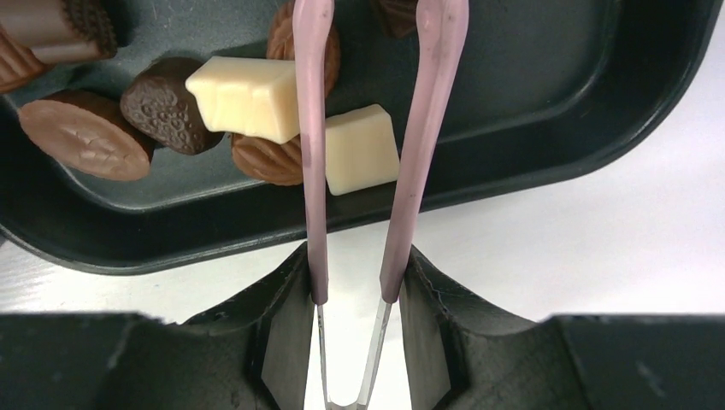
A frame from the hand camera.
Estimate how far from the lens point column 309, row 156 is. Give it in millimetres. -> 101 millimetres
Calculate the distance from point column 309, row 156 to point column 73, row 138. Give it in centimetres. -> 8.1 centimetres
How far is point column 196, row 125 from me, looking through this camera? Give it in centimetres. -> 12.2 centimetres
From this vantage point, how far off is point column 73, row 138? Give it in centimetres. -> 11.8 centimetres
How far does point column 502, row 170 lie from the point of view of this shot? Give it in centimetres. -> 13.7 centimetres
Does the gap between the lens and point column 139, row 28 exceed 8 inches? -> No
